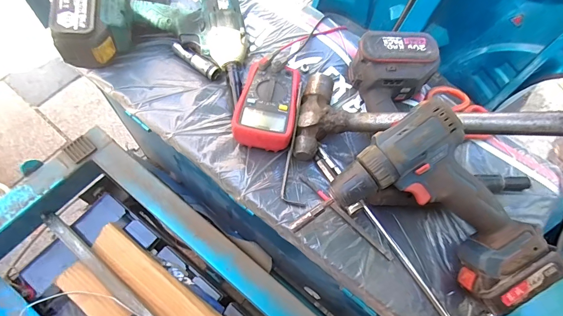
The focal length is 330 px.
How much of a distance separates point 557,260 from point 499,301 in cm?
6.8

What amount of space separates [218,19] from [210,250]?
36.3 cm

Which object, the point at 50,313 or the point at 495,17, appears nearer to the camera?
the point at 50,313

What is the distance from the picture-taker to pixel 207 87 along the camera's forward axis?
0.468 metres

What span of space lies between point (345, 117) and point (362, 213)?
0.125m

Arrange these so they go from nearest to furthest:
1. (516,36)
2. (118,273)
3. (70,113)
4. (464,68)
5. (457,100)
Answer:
(457,100), (118,273), (516,36), (464,68), (70,113)

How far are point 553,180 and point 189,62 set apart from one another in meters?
0.533

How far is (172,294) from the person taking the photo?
21.76 inches

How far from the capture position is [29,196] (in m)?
0.549

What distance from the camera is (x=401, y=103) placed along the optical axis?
488mm

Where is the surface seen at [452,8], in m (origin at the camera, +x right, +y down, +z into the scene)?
(0.469, -0.412, 0.896)

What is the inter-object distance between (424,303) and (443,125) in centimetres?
20.4

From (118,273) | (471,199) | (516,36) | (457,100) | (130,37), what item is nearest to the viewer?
(471,199)

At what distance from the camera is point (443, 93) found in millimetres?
520

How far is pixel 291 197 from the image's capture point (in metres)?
0.414

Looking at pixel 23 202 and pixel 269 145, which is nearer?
pixel 269 145

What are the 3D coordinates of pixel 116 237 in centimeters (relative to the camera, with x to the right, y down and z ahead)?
(-28.9, 13.9, 57.0)

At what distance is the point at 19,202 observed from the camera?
54.4cm

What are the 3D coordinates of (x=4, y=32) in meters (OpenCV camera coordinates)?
(-1.259, -0.570, 1.483)

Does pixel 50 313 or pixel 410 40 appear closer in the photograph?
pixel 410 40

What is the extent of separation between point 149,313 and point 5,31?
162.9cm

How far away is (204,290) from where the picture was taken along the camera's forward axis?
0.589 meters

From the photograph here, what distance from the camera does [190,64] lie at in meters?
0.482
